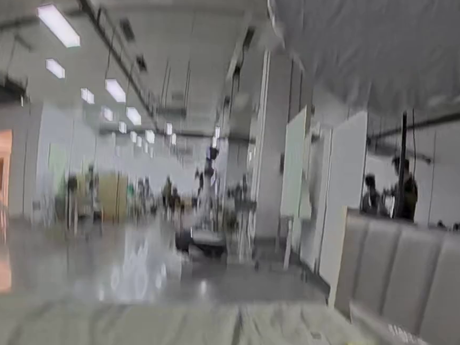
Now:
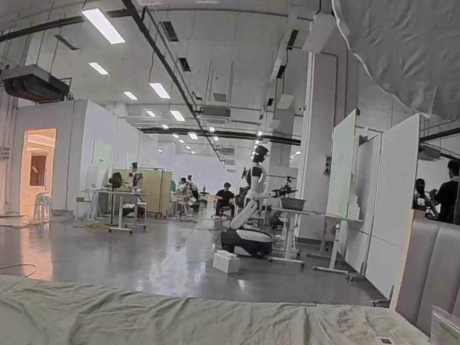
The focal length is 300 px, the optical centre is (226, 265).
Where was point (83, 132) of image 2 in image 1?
[39, 135]
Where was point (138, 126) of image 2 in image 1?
[95, 128]
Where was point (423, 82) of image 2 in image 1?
[358, 77]
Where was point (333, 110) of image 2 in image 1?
[287, 108]
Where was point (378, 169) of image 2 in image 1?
[329, 166]
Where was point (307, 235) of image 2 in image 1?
[262, 234]
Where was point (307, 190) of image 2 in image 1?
[262, 189]
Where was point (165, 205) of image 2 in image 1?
[121, 208]
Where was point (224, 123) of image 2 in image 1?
[182, 123]
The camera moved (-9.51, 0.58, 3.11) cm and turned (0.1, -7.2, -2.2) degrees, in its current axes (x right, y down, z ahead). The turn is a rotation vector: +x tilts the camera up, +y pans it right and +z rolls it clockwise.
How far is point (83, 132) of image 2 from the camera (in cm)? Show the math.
Match in image 1: (39, 135)
Lens distortion: too large to triangulate
Estimated depth ≈ 602.9 cm
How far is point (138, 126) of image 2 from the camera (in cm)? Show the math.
Match in image 1: (95, 128)
Lens distortion: too large to triangulate
Estimated depth ≈ 708.7 cm
